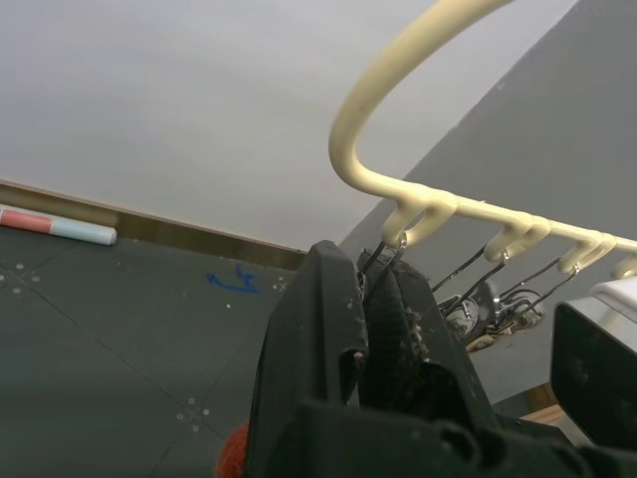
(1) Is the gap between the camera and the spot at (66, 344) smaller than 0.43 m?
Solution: no
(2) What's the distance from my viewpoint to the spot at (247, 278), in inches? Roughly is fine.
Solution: 39
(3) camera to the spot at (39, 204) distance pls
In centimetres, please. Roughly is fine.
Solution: 78
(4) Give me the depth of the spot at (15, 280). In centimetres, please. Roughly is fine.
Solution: 72
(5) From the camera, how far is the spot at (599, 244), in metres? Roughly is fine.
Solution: 0.14
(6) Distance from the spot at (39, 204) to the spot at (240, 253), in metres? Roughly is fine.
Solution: 0.45
